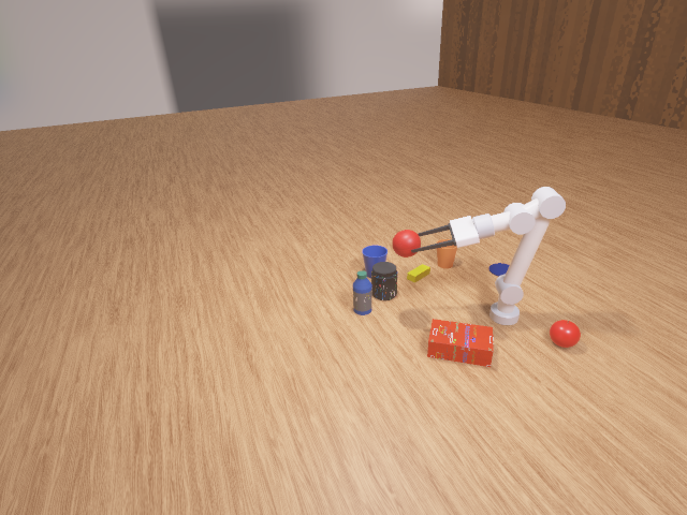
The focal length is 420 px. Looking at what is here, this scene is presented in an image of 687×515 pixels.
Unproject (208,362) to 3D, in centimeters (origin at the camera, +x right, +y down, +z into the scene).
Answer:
(-37.6, 29.2, 117.4)

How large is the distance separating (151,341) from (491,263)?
1198 mm

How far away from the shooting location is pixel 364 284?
1.288 metres

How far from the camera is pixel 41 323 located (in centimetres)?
136.6

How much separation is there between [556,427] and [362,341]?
1.724ft

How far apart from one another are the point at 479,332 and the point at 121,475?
91.6cm

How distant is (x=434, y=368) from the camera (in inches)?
43.95

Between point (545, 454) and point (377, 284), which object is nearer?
point (545, 454)

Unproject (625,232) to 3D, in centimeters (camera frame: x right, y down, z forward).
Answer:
(118.0, -10.6, 176.1)

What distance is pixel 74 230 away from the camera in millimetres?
2017

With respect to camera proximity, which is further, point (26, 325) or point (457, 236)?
point (26, 325)

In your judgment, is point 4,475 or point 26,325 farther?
point 26,325

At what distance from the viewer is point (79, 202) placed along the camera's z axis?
235.5 centimetres

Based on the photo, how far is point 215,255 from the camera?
1727 millimetres

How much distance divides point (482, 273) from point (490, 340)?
453 mm

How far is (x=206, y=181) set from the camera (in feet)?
8.469

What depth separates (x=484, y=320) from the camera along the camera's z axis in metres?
1.286
